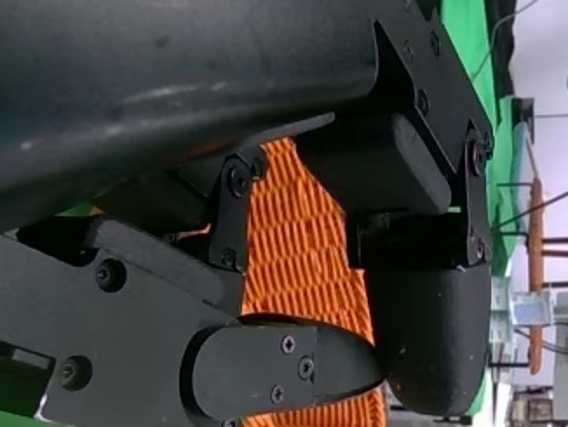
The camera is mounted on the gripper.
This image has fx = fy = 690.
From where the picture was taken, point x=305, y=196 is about 45.4 centimeters away.
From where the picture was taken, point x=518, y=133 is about 161.8 centimeters away.
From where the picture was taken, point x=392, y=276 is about 13.2 centimeters away.
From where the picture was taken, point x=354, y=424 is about 49.5 centimeters away.
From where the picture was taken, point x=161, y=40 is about 6.5 centimeters away.
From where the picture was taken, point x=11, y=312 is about 7.9 centimeters away.
